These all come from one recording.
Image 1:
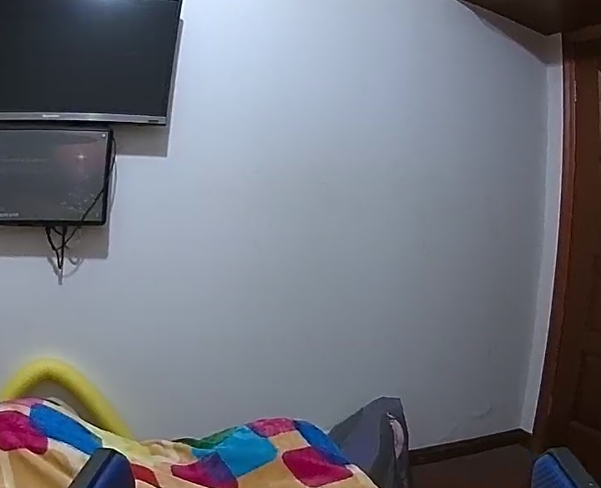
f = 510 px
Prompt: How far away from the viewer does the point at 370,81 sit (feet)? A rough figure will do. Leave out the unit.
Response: 6

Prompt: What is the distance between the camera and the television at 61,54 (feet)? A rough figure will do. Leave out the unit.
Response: 5

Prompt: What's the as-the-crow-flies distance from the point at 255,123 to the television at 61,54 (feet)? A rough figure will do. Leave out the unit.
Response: 2

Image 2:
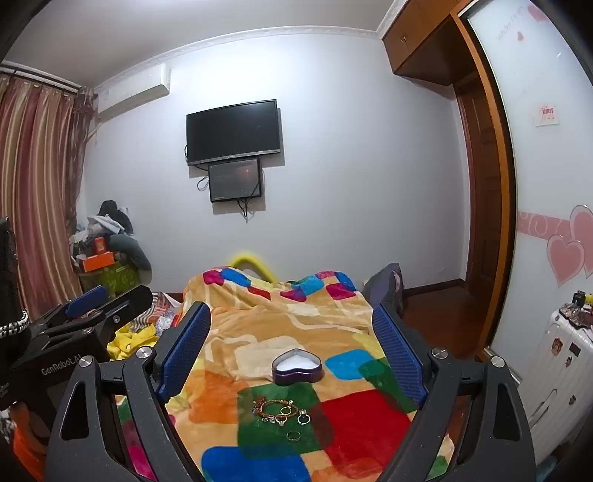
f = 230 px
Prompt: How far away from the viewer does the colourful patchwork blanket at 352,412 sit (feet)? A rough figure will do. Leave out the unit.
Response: 1

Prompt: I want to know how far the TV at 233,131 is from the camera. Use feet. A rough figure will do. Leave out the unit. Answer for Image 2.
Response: 5

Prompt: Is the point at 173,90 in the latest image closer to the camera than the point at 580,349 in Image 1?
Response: yes

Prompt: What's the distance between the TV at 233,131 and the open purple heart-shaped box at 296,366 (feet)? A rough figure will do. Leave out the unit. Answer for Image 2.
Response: 5

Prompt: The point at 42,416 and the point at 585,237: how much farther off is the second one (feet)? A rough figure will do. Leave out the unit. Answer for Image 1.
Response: 4

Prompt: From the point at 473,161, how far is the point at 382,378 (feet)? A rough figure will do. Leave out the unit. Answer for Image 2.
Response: 7

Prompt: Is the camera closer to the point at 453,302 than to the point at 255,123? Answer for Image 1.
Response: no

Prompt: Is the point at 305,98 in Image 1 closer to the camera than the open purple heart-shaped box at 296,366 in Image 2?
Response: no

